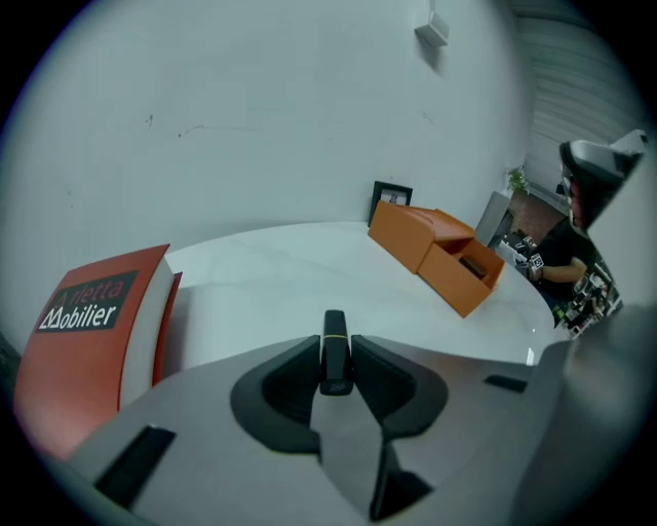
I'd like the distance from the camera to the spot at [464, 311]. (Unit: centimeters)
17.7 centimeters or so.
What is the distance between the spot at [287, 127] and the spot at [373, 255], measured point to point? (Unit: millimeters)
approx 273 millimeters
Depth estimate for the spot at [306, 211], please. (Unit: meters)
About 0.324 meters from the camera.
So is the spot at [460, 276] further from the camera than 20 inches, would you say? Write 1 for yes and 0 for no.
0
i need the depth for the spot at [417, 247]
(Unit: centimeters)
Estimated at 23.5 centimeters.
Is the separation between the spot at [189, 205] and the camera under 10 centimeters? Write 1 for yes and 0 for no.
0
